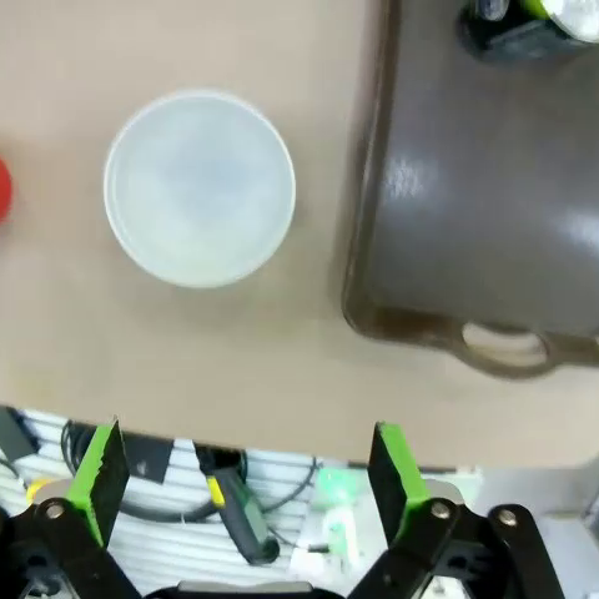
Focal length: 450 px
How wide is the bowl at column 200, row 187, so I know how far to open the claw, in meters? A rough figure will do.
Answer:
Something like 0.11 m.
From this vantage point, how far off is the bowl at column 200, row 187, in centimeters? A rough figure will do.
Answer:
About 30 cm from the camera.
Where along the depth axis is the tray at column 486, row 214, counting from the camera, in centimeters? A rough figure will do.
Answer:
The depth is 29 cm.
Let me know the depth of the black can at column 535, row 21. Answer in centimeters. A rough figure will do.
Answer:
About 16 cm.
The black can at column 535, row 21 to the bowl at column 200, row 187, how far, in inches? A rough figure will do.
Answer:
Straight line: 9 in.
